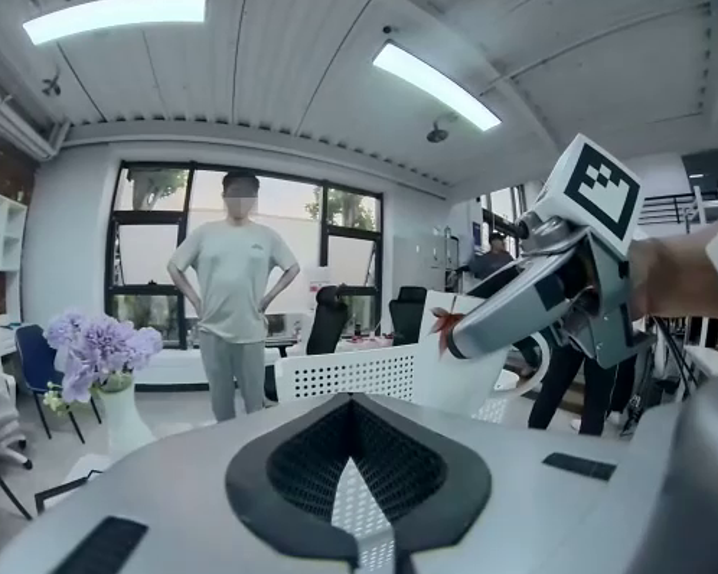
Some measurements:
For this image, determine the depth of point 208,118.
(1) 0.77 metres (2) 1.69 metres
2

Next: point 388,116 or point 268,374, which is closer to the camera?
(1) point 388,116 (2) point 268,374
2

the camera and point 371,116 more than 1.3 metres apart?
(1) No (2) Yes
2

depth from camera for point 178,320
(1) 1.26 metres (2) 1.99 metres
2

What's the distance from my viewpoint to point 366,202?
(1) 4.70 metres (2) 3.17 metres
2

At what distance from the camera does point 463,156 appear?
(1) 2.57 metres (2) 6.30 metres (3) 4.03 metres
1

